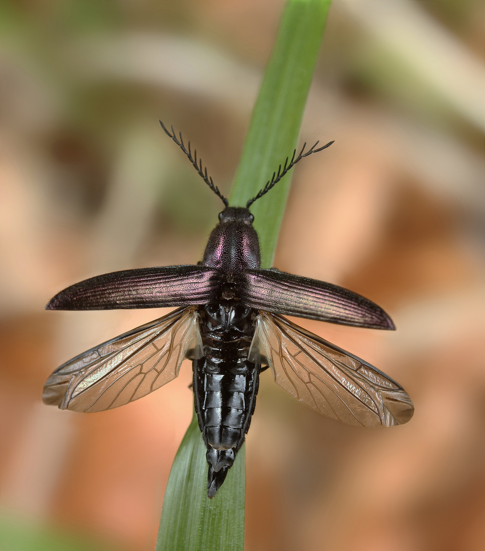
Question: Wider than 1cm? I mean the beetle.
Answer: Yes.

